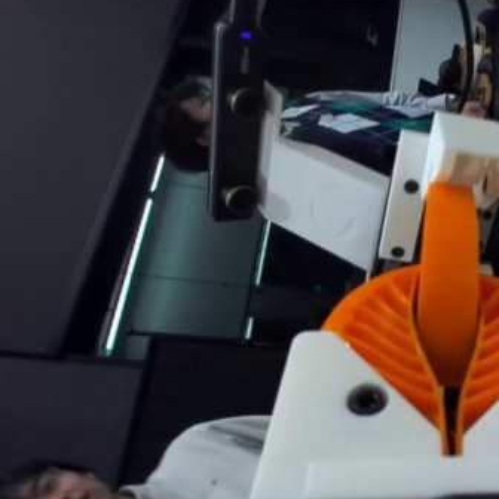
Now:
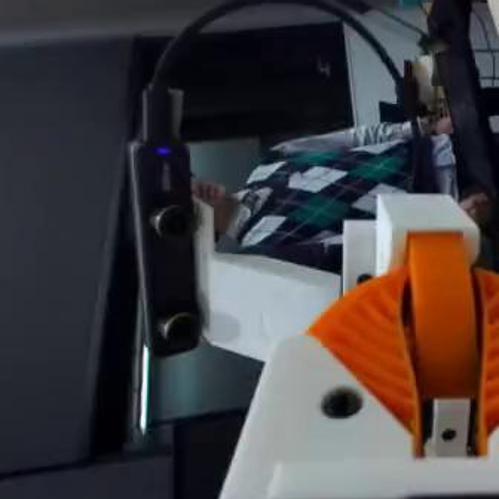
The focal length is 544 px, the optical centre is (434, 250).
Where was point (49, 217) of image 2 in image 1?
[74, 115]
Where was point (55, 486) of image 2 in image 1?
[21, 373]
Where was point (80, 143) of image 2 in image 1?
[120, 51]
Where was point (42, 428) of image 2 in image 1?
[21, 315]
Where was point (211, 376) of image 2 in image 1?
[189, 304]
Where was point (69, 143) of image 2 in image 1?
[109, 48]
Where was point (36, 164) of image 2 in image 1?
[73, 60]
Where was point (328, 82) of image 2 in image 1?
[373, 52]
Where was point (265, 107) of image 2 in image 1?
[305, 61]
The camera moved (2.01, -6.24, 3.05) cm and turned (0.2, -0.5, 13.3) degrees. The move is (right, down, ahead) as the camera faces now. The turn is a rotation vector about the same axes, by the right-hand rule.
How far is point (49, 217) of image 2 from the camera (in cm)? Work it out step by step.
In image 1: (74, 115)
Lens distortion: small
With the camera's turn undone = (74, 115) rotated by (-0.2, 0.5, -13.3) degrees = (60, 203)
Parallax in y = 203 - 217 = -14 px
Pixels from centre = 203 - 250 = -47 px
Depth = (focal length × move down - pixels from centre × move ahead) / parallax = (544 × (-6.24) - (-47) × 3.05) / (-14) = (-3394.56 - (-143.35)) / (-14) = -3251.21 / (-14) = 232.2 cm
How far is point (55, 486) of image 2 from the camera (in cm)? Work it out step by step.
In image 1: (21, 373)
Lens distortion: small
With the camera's turn undone = (21, 373) rotated by (-0.2, 0.5, -13.3) degrees = (67, 465)
Parallax in y = 465 - 486 = -21 px
Pixels from centre = 465 - 250 = 215 px
Depth = (focal length × move down - pixels from centre × move ahead) / parallax = (544 × (-6.24) - 215 × 3.05) / (-21) = (-3394.56 - 655.75) / (-21) = -4050.31 / (-21) = 192.9 cm
